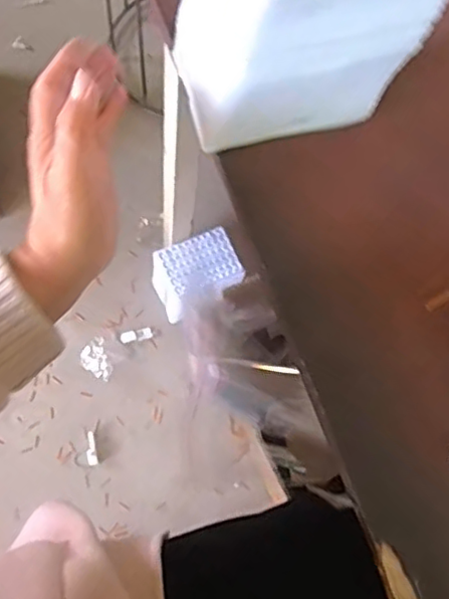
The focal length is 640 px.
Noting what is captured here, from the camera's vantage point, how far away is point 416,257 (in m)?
0.464

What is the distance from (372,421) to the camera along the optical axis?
446 millimetres

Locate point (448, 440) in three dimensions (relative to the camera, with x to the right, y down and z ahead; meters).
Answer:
(0.145, 0.092, 0.420)

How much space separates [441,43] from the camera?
51.5 cm

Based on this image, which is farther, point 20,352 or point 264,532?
point 264,532

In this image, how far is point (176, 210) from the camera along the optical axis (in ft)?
3.294

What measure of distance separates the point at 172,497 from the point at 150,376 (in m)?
0.211

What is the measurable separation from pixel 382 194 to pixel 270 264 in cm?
9.6

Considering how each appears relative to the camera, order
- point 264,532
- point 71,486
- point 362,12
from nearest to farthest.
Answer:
point 362,12 < point 264,532 < point 71,486

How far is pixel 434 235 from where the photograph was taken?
18.36 inches

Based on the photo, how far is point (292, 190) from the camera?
0.473m

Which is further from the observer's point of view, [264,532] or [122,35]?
[122,35]

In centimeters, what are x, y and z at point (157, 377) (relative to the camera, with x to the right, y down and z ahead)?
(-12.0, 13.8, 112.5)

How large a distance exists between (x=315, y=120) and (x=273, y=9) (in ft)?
0.461

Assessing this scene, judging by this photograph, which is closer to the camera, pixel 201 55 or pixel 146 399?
pixel 201 55

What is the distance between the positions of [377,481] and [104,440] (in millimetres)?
731

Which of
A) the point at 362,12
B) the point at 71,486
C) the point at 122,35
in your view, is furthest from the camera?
the point at 122,35

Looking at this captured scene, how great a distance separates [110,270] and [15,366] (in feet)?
2.679

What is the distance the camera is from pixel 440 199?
47.5 centimetres

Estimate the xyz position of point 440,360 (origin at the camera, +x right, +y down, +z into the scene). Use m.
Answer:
(0.146, 0.041, 0.440)

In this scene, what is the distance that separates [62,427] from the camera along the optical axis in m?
1.086

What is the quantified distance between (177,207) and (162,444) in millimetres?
402

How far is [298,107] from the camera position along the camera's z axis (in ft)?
1.477
